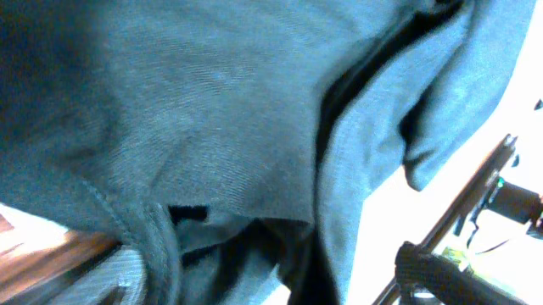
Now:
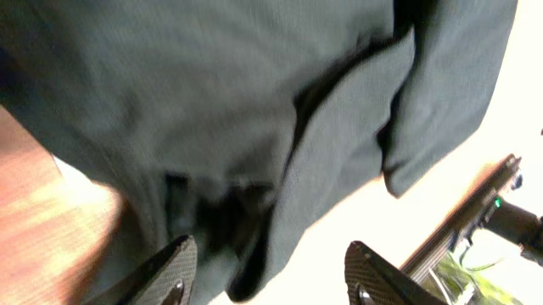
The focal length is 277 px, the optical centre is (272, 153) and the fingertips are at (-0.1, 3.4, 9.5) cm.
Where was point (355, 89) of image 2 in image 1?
[392, 77]
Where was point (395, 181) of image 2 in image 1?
[418, 174]
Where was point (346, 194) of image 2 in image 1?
[370, 192]
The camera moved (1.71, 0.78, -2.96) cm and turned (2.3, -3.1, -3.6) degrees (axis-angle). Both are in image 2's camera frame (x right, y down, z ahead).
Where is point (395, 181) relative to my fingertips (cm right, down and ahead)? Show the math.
Match in image 1: (418, 174)
Lens distortion: small
Corrected for the turn = (418, 174) rotated by (-2.3, 3.1, 3.6) degrees = (436, 196)
Shift in x = 436 - 395 = 41 px
Pixels from centre = 436 - 272 = 164 px
Depth = (focal length × move right - pixels from centre × move ahead) / shift = (277 × 1.71 - 164 × (-2.96)) / 41 = (473.67 - (-485.44)) / 41 = 959.11 / 41 = 23.4 cm
Right of the camera = (x - centre x) × depth / focal length = (395 - 272) × 23.4 / 277 = 10.4 cm
Down from the camera = (y - centre y) × depth / focal length = (181 - 153) × 23.4 / 277 = 2.4 cm
From the fingertips = (right, down, depth) - fingertips = (10.4, 2.4, 23.4) - (-0.1, 3.4, 9.5) = (10.5, -1.0, 13.9) cm
Would the fingertips close on that exact spot? no
